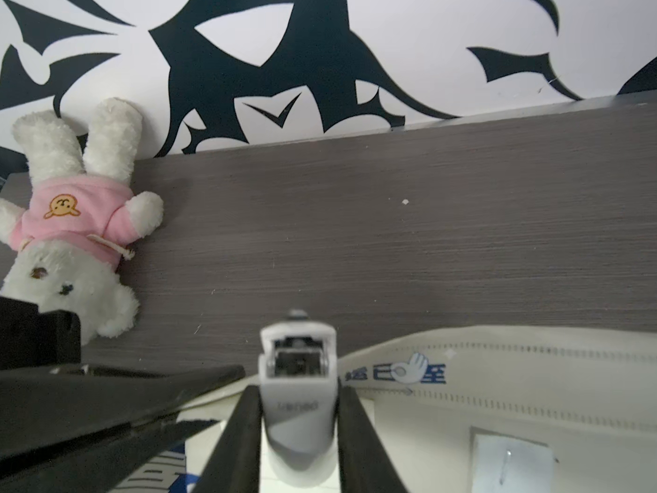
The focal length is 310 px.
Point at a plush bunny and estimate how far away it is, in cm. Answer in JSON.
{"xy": [86, 214], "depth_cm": 39.4}
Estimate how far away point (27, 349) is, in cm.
13.1
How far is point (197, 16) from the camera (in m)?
0.350
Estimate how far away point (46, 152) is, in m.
0.435
